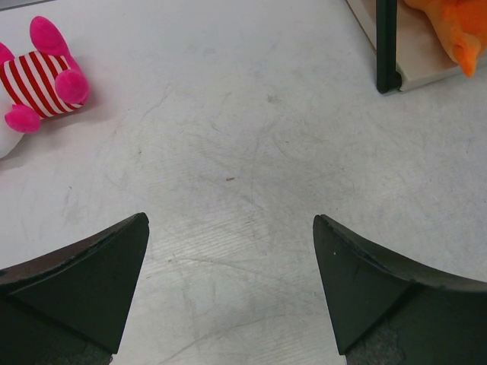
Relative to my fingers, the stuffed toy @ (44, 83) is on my left.
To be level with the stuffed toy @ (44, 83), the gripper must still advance 8.9 in.
